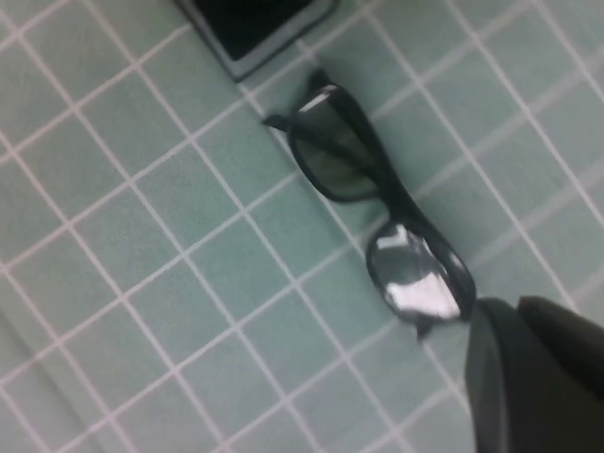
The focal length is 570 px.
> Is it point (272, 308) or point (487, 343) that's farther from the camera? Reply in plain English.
Point (272, 308) is more distant.
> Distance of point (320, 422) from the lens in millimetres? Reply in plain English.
That's 319 mm.
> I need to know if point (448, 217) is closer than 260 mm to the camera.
No.
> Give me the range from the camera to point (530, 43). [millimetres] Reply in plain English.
Close to 328 mm.
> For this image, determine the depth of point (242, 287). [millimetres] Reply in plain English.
317 mm from the camera.
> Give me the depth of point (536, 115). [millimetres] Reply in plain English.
About 327 mm from the camera.
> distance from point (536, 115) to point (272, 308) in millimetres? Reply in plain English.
About 185 mm apart.
